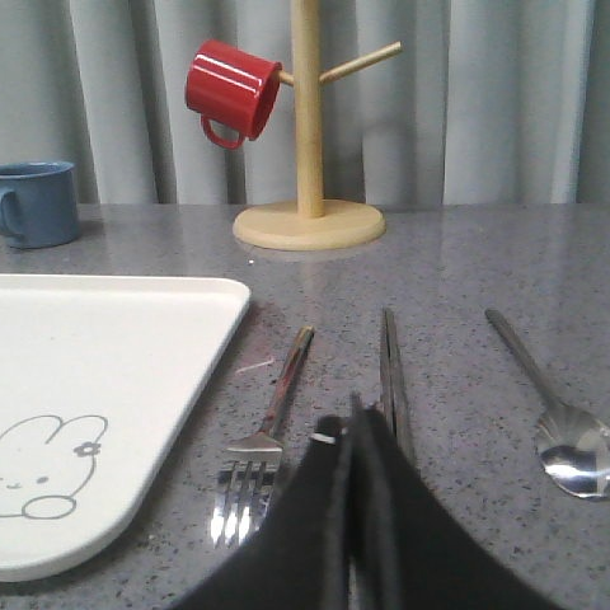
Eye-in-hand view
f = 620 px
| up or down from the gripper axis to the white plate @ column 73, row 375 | down |
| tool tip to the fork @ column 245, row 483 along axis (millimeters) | 116 |
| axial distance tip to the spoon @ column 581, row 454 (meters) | 0.135 |
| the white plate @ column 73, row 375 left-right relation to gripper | left |
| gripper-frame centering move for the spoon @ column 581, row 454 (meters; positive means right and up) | [+0.100, -0.092] |
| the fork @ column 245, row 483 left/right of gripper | left |
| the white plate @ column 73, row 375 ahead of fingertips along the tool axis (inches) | 8.2 |
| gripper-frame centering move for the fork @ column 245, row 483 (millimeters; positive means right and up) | [-43, -95] |
